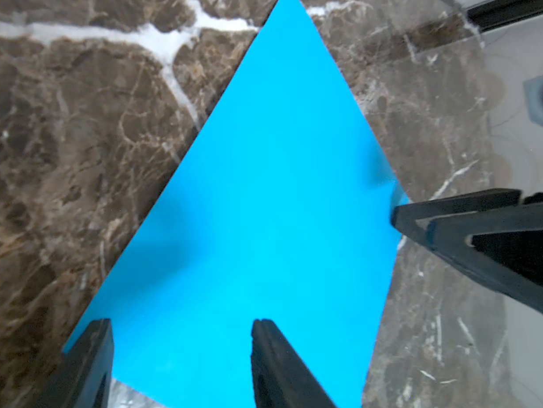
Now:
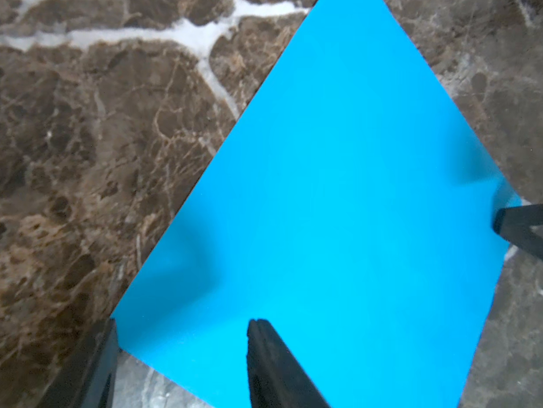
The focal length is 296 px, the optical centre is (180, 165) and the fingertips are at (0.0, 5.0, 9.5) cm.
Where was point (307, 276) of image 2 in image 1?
[257, 273]
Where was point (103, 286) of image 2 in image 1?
[64, 297]
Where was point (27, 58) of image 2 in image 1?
out of view
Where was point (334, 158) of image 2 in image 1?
[279, 164]
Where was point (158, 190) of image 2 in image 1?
[122, 195]
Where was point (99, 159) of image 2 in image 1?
[62, 162]
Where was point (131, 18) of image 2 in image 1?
[97, 17]
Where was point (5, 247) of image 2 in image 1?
out of view
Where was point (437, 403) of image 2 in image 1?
[350, 372]
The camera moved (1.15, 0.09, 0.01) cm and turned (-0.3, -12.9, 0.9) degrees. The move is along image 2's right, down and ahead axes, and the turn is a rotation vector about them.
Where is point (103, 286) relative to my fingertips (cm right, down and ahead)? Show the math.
Match in image 1: (64, 297)
Lens distortion: small
Without the rotation = (64, 297) rotated by (0.3, 12.9, -0.9) degrees = (138, 289)
Disparity in x = 138 − 103 = 35 px
Pixels from centre = 138 − 180 = -42 px
Depth = (focal length × move right − pixels from centre × move ahead) ÷ disparity = (296 × 1.15 − (-42) × 0.01) ÷ 35 = (340.4 − (-0.42)) ÷ 35 = 340.82 ÷ 35 = 9.7 cm
Right of the camera ≈ -2.5 cm
Down from the camera ≈ 3.7 cm
Offset = (right, down, depth) − fingertips = (-2.5, 3.7, 9.7) − (0.0, 5.0, 9.5) = (-2.5, -1.3, 0.2) cm
Between the fingers? maybe
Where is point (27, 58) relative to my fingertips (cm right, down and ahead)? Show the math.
Match in image 1: out of view, so can't triangulate
Estimated depth ≈ 9.4 cm
Right of the camera ≈ -4.8 cm
Down from the camera ≈ -3.2 cm
Offset = (right, down, depth) − fingertips = (-4.8, -3.2, 9.4) − (0.0, 5.0, 9.5) = (-4.8, -8.2, -0.1) cm
Between the fingers? no
